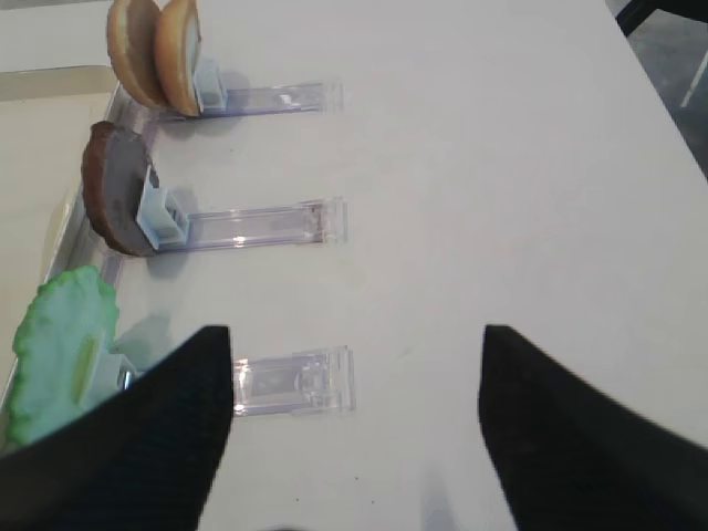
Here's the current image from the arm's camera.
Distance between the standing lettuce leaf @ (x=62, y=353) and the spot at (x=242, y=139) please
[cm]
Answer: 23 cm.
If I'm looking through this camera, how far away is the standing lettuce leaf @ (x=62, y=353), in cm?
Answer: 27 cm.
how far between the spot at (x=127, y=22) and the spot at (x=394, y=395)
[cm]
Answer: 30 cm.
The spot at (x=219, y=196) is it farther from camera than the spot at (x=471, y=25)? Yes or no?
Answer: No.
Please report the distance between the lens and the spot at (x=242, y=139). [cm]
Answer: 45 cm.
how far is the spot at (x=219, y=196) from the spot at (x=471, y=25) in real life
[cm]
Answer: 30 cm.
What's the 3D distance the spot at (x=427, y=454) to the spot at (x=230, y=158), in cm?
Answer: 27 cm.
